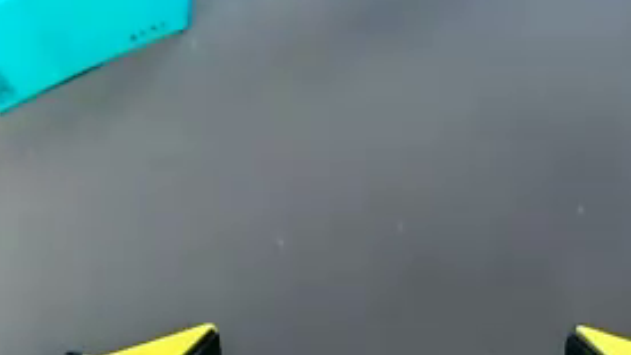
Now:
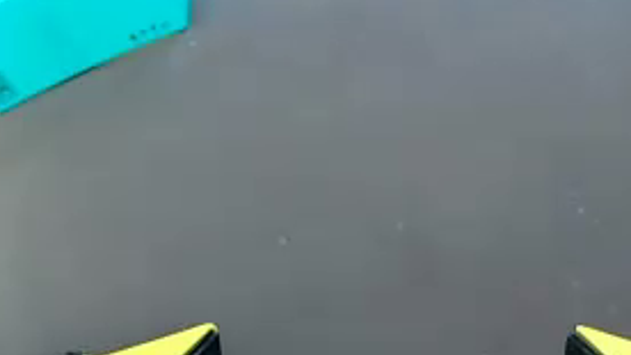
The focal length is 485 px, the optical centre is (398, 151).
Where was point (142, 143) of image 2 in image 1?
[143, 143]
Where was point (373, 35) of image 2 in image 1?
[373, 36]
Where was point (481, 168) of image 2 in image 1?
[480, 169]
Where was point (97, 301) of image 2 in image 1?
[97, 301]
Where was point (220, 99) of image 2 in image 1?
[221, 100]
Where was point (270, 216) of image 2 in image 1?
[271, 217]
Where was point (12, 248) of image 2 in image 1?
[13, 248]
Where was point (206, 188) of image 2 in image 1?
[207, 189]
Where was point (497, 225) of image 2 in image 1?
[496, 226]
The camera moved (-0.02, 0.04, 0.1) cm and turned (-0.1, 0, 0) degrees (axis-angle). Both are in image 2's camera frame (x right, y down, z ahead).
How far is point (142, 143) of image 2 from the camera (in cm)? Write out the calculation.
In image 1: (143, 143)
Lens distortion: too large to triangulate
Depth by eye: about 40.6 cm
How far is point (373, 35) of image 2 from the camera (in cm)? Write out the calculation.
In image 1: (373, 36)
Lens distortion: small
Without the rotation = (373, 36) rotated by (0.1, 0, 0) degrees = (373, 35)
Parallax in x = 373 - 373 = 0 px, too small to triangulate
Depth by eye: about 45.3 cm
